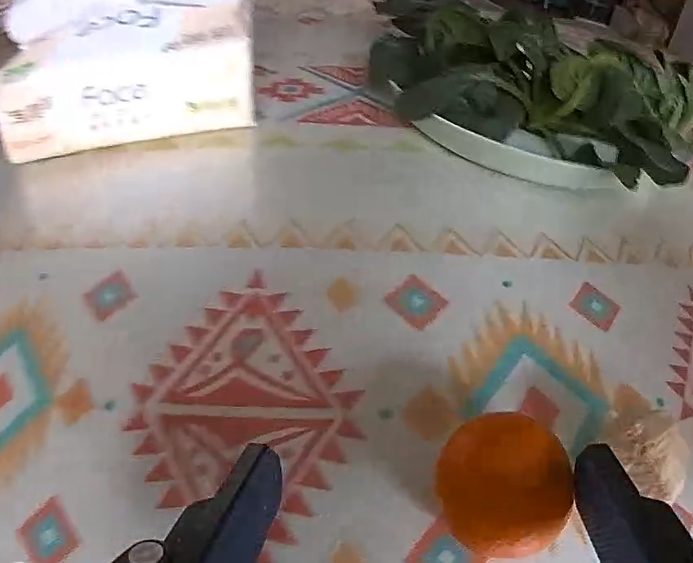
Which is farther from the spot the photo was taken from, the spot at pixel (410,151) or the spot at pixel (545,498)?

the spot at pixel (410,151)

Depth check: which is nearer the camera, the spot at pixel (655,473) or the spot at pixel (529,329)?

the spot at pixel (655,473)

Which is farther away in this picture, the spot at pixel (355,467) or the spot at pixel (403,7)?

the spot at pixel (403,7)

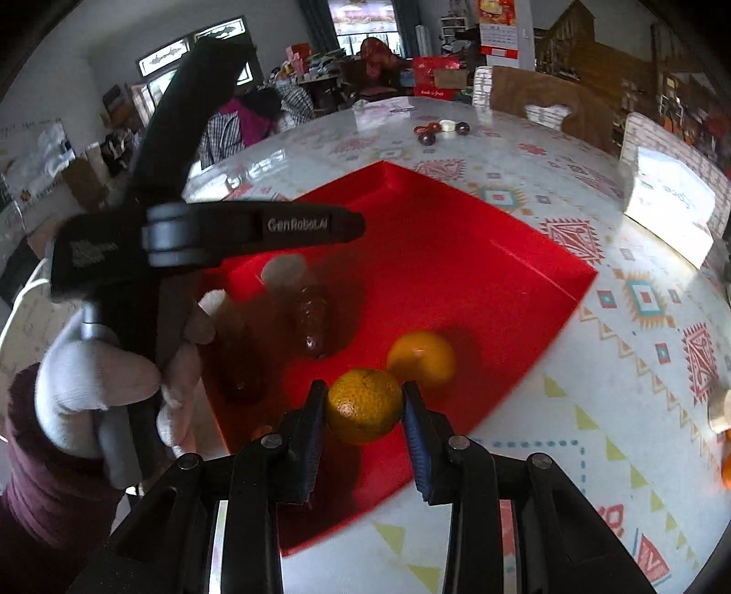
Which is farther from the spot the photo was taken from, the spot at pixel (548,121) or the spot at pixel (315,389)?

the spot at pixel (548,121)

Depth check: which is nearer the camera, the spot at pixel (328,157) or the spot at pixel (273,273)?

the spot at pixel (273,273)

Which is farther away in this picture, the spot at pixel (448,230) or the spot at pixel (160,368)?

the spot at pixel (448,230)

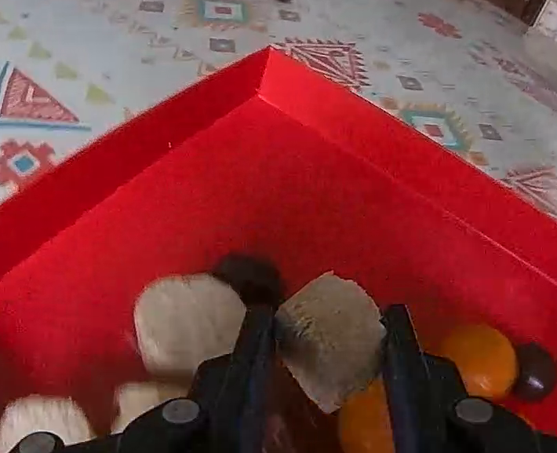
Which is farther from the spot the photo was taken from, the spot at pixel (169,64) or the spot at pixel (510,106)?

the spot at pixel (510,106)

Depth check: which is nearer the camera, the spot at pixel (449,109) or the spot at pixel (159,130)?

the spot at pixel (159,130)

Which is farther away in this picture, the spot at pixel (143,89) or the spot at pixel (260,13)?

the spot at pixel (260,13)

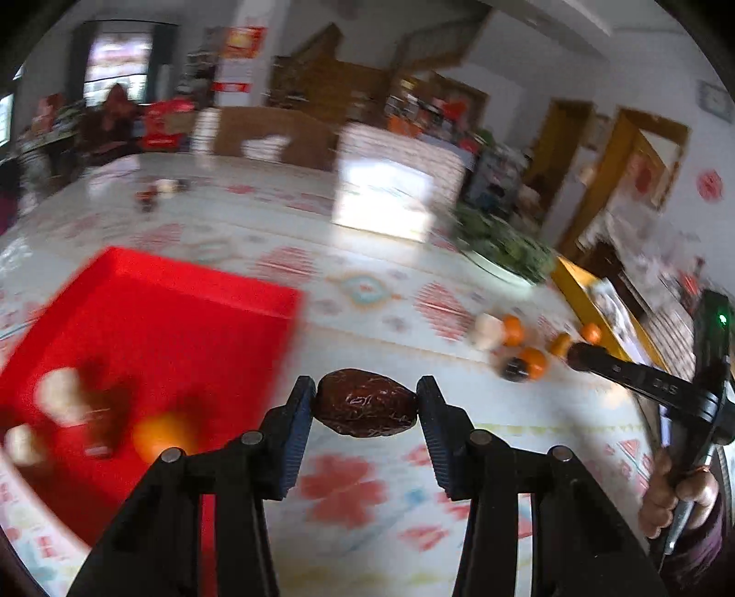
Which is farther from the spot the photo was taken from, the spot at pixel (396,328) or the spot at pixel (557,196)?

the spot at pixel (557,196)

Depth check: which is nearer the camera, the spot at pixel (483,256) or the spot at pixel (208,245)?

the spot at pixel (208,245)

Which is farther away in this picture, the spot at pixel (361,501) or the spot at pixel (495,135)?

the spot at pixel (495,135)

